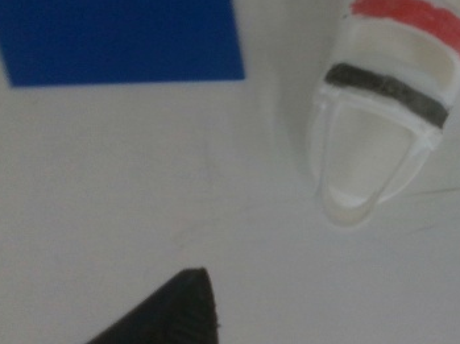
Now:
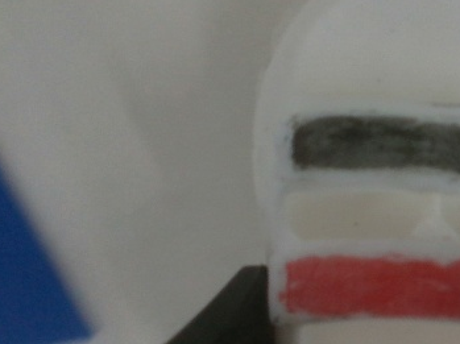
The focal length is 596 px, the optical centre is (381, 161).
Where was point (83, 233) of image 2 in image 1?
[259, 10]
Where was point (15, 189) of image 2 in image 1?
out of view
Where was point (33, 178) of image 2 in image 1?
out of view
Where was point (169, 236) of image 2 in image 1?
[307, 23]
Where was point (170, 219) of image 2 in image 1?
[310, 12]
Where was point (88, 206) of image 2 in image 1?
out of view
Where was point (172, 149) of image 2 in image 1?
out of view
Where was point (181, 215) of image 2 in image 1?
[316, 11]
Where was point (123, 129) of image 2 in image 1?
out of view
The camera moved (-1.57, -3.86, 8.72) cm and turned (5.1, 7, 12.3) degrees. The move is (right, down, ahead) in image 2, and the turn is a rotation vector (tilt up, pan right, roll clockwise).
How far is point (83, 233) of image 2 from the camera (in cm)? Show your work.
In image 1: (259, 10)
Lens distortion: small
Without the rotation = (259, 10) rotated by (-5.1, -7, -12.3) degrees = (159, 98)
Shift in y = 98 - 233 = -135 px
Pixels from centre = 98 - 161 = -63 px
Depth = (focal length × move down - pixels from centre × move ahead) / shift = (596 × (-3.86) - (-63) × 8.72) / (-135) = (-2300.56 - (-549.36)) / (-135) = -1751.2 / (-135) = 13.0 cm
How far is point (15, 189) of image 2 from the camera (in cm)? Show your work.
In image 1: out of view, so can't triangulate
Depth by eye ≈ 12.8 cm
